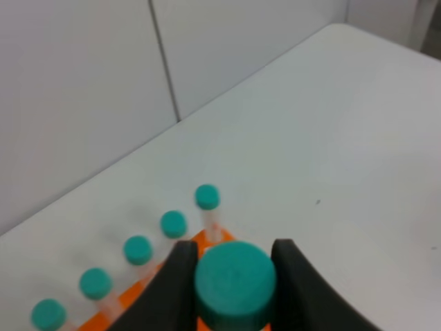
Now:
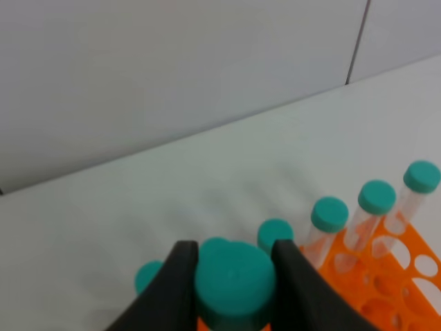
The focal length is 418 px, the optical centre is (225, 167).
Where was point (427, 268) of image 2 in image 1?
hidden
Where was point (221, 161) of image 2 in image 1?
[101, 201]
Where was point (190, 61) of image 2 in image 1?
[46, 122]
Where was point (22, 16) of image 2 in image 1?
out of view
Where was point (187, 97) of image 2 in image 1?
[56, 153]
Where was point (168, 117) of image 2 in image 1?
[43, 174]
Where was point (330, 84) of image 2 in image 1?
[191, 106]
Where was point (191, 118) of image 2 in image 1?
[67, 169]
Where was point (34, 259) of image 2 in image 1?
out of view
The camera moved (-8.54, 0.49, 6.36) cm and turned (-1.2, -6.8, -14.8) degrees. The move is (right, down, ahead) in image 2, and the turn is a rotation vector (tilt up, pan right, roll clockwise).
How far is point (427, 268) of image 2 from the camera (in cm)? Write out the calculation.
Match in image 1: hidden, so can't triangulate
Depth by eye ≈ 35.4 cm
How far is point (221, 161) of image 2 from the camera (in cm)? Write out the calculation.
Match in image 1: (101, 201)
Lens distortion: small
With the camera's turn undone = (101, 201) rotated by (1.2, 6.8, 14.8) degrees = (150, 166)
Parallax in x = 150 - 221 = -71 px
Pixels from centre = 150 - 225 = -75 px
Depth = (focal length × move right - pixels from centre × move ahead) / parallax = (418 × (-8.54) - (-75) × 6.36) / (-71) = (-3569.72 - (-477)) / (-71) = -3092.72 / (-71) = 43.6 cm
